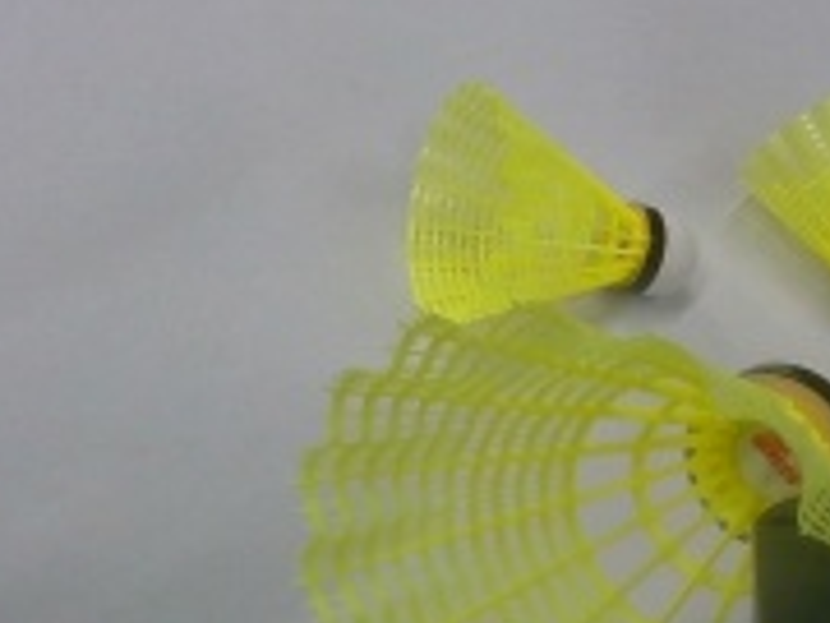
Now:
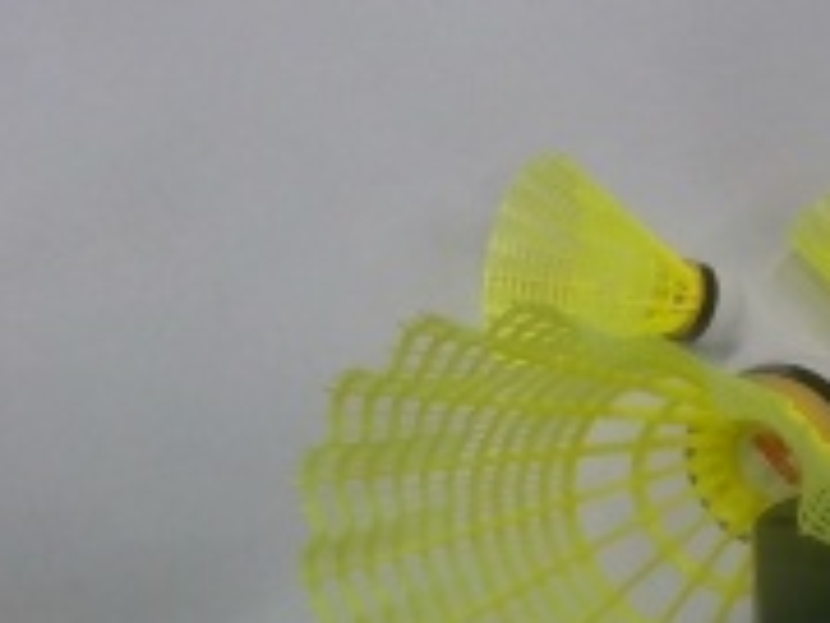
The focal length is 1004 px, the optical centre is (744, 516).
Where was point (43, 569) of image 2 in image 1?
out of view
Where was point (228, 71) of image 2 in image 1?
[109, 12]
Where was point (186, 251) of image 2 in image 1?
[64, 209]
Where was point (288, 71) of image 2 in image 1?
[179, 12]
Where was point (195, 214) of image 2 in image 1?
[75, 168]
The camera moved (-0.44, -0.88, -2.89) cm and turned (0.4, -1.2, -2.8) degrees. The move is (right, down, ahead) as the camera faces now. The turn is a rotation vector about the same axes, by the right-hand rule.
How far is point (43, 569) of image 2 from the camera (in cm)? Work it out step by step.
Match in image 1: out of view, so can't triangulate
Depth by eye ≈ 24.4 cm
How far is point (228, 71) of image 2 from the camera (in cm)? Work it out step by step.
Match in image 1: (109, 12)
Lens distortion: small
Without the rotation = (109, 12) rotated by (-0.4, 1.2, 2.8) degrees = (165, -2)
Parallax in y = -2 − 71 = -73 px
Pixels from centre = -2 − 516 = -518 px
Depth = (focal length × move down − pixels from centre × move ahead) / parallax = (1004 × (-0.88) − (-518) × (-2.89)) / (-73) = (-883.52 − 1497.02) / (-73) = -2380.54 / (-73) = 32.6 cm
